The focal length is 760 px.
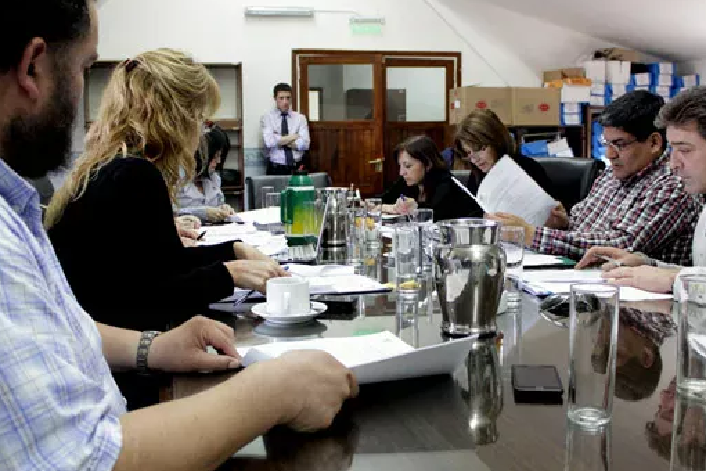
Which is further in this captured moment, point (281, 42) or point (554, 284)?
point (281, 42)

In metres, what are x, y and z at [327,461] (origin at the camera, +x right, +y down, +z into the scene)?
(-0.03, 0.23, 0.79)

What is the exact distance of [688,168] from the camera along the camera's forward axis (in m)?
1.89

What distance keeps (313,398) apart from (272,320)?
22.1 inches

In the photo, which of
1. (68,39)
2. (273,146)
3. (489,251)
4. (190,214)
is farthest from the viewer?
(273,146)

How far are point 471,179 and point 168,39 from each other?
15.4ft

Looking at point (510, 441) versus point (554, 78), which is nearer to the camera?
point (510, 441)

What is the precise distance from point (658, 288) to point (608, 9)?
660 cm

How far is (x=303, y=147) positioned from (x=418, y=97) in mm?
1440

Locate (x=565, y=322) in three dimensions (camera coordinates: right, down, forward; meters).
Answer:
(0.39, 0.16, 1.40)

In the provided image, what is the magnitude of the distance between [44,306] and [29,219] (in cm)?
19

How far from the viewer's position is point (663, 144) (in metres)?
2.47

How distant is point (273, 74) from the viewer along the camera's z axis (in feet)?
25.8

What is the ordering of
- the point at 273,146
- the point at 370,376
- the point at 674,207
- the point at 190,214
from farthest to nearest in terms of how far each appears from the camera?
the point at 273,146, the point at 190,214, the point at 674,207, the point at 370,376

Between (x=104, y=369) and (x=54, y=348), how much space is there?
0.23 metres

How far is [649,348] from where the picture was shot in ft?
3.91

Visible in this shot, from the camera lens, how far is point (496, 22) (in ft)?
26.8

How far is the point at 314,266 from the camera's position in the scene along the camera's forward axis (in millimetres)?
1958

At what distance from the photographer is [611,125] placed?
2447 mm

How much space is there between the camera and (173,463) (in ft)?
2.33

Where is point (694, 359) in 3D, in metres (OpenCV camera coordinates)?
(0.44, 0.16, 0.98)

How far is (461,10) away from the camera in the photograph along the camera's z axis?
806 centimetres

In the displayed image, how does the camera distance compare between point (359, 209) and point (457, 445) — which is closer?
point (457, 445)
